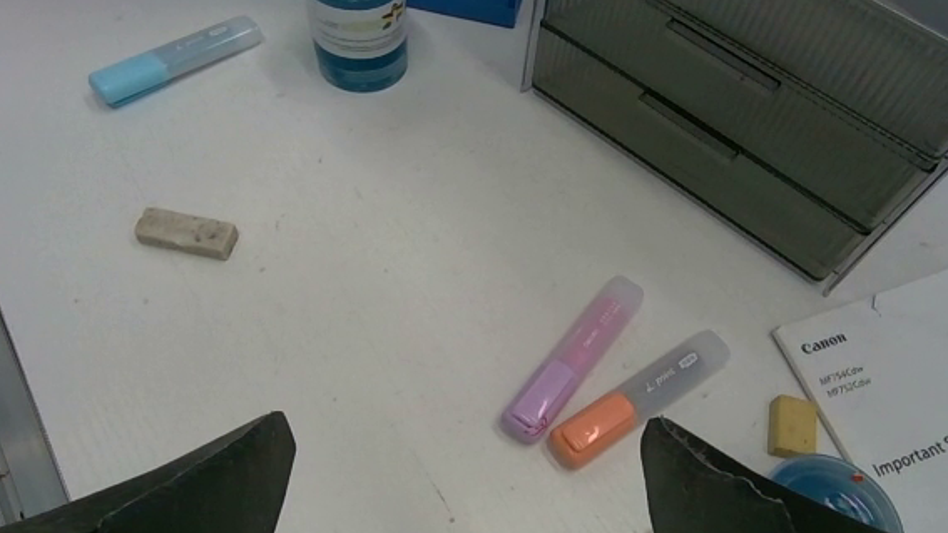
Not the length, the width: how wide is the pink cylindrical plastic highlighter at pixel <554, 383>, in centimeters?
roughly 2.3 cm
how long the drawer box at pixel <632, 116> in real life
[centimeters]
roughly 23.5 cm
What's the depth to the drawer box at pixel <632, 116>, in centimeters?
roughly 41.7 cm
